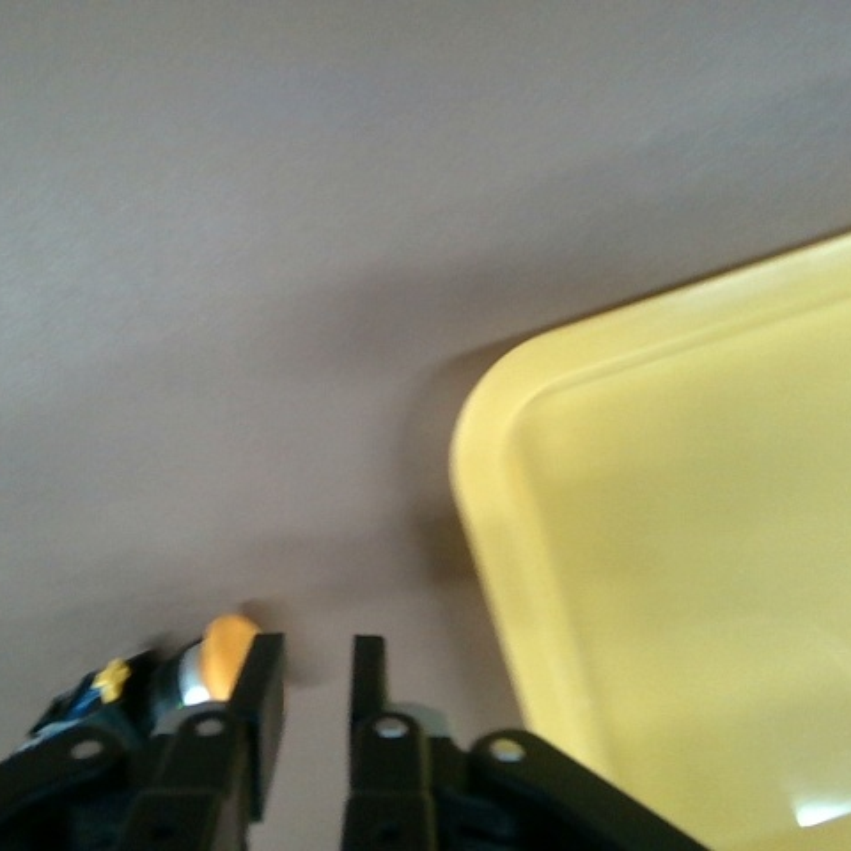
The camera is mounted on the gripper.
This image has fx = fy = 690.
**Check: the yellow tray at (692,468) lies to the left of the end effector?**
no

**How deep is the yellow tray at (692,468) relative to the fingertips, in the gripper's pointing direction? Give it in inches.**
2.6 inches

